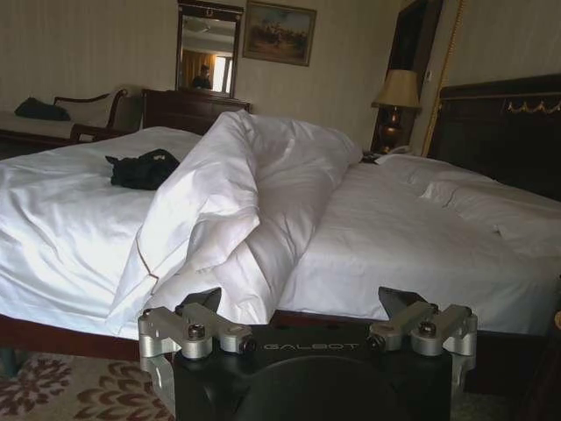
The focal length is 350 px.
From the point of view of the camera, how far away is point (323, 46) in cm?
397.6

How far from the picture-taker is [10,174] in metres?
0.931

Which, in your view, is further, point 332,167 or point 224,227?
point 332,167

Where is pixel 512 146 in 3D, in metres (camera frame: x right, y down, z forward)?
(1.180, -0.352, 1.756)

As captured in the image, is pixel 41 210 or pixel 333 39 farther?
pixel 333 39

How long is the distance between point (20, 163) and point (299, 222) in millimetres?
869

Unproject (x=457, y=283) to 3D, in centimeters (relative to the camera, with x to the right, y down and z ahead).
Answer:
(45.8, 17.8, 89.9)

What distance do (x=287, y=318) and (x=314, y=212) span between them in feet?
0.948

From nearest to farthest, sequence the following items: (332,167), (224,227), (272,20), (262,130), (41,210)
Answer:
(224,227) → (41,210) → (262,130) → (332,167) → (272,20)

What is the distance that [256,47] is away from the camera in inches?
155.75

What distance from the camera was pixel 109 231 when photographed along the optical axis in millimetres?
806

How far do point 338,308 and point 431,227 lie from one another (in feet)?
1.509

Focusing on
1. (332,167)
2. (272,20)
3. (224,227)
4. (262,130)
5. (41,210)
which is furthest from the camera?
(272,20)

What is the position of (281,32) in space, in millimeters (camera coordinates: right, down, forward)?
(-4, -2085, 3917)

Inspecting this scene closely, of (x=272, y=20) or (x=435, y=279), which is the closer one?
(x=435, y=279)

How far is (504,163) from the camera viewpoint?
1802 millimetres

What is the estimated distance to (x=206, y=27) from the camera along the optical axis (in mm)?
3850

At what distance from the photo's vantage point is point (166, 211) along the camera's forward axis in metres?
0.633

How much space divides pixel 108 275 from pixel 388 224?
80.3 cm

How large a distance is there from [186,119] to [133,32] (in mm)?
1227

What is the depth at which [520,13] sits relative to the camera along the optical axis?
6.160 feet

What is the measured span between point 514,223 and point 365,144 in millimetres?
3380

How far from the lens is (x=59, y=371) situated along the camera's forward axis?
3.489 ft
